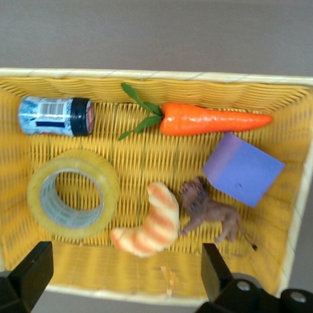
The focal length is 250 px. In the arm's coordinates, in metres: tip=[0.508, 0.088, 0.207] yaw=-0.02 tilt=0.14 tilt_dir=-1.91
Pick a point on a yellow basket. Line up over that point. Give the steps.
Yellow basket: pixel (144, 73)
Where the gripper would land: (143, 165)
Gap right in the image: about 0.007 m
Gap up in the image: about 0.117 m
Image right, in the arm's axes = (cos(yaw), sin(yaw)) = (cos(-0.02), sin(-0.02)) = (1.000, -0.020)
Image up, in the arm's axes = (-sin(yaw), cos(yaw)) = (0.020, 1.000)
Move = gap right * image right + gap up * image up = 0.007 * (1.000, -0.020) + 0.117 * (0.020, 1.000) = (0.009, 0.117) m
New position = tip + move = (0.508, 0.088) + (0.009, 0.117) = (0.517, 0.205) m
Length of the move = sqrt(0.009^2 + 0.117^2) = 0.117 m
Lined up before moving (within 0.02 m)? 0.117 >= 0.02, so no
